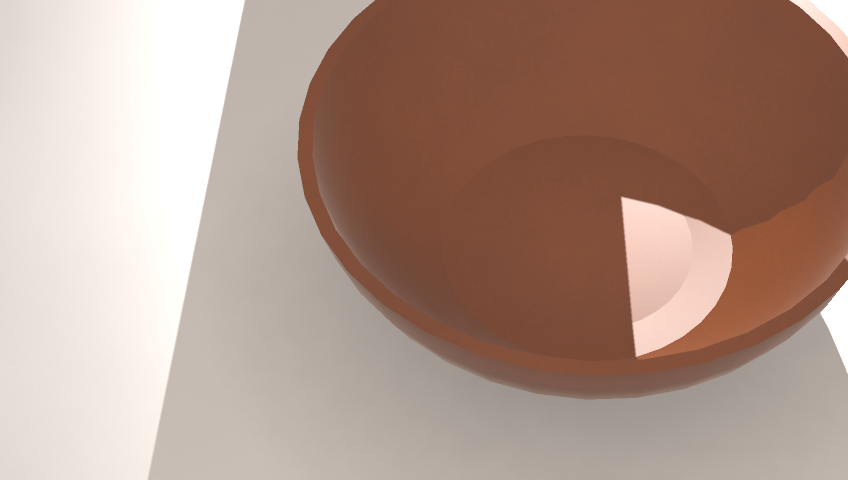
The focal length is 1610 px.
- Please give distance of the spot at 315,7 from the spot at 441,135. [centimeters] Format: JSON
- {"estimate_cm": 6.5}
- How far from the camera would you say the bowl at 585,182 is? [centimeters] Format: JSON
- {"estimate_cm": 35.9}
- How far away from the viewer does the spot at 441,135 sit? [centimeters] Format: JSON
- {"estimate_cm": 35.9}
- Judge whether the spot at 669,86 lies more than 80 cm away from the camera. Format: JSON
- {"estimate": false}
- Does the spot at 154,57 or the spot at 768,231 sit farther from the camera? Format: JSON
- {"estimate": "spot at 154,57"}
